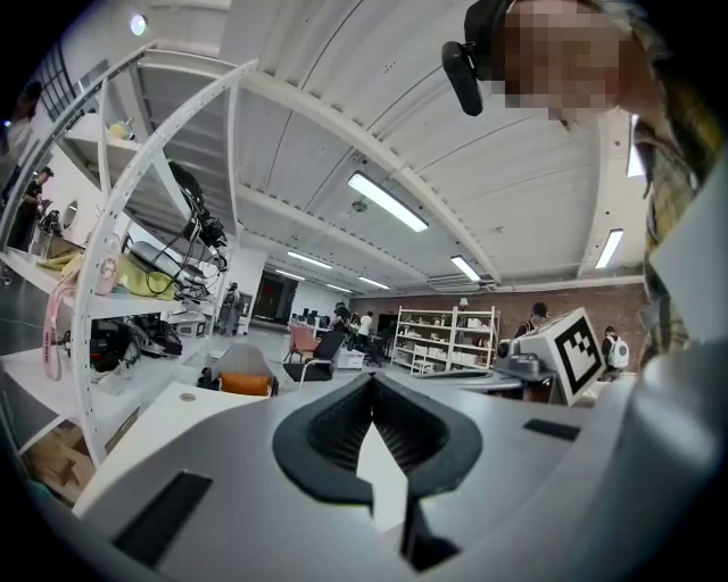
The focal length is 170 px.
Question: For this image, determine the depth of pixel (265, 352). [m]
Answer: Maybe 3.483 meters.

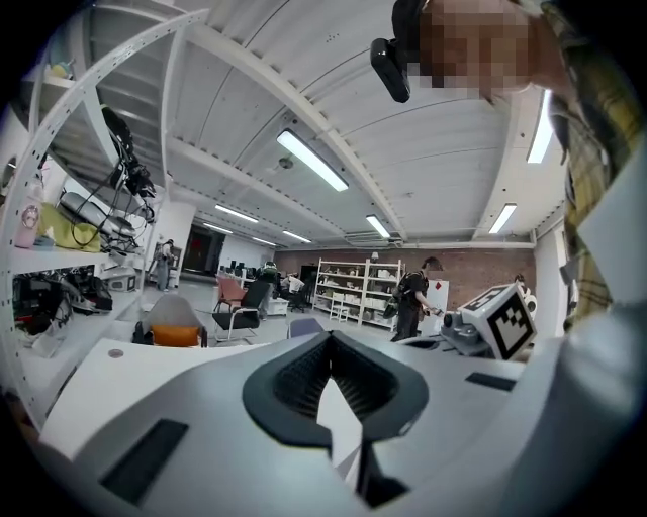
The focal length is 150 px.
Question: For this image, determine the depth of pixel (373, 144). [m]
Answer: Maybe 1.716 meters.

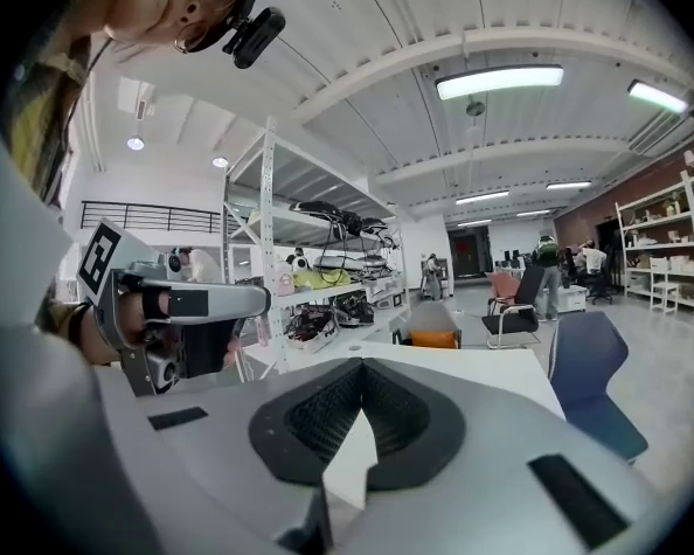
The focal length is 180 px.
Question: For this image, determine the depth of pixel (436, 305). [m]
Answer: Maybe 1.355 meters.

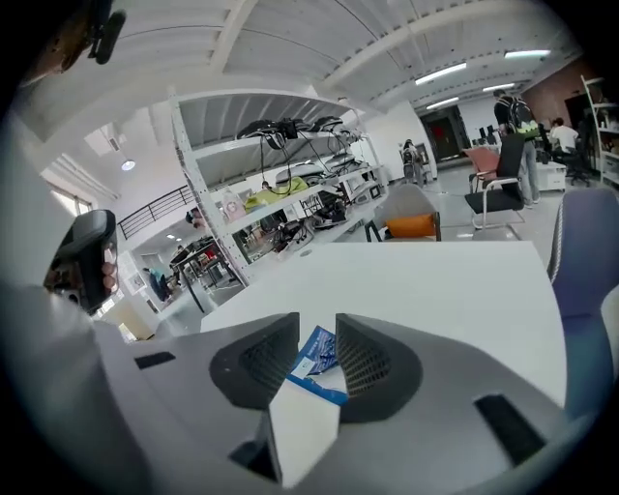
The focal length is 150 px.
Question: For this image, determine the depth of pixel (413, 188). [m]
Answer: Maybe 0.909 meters.

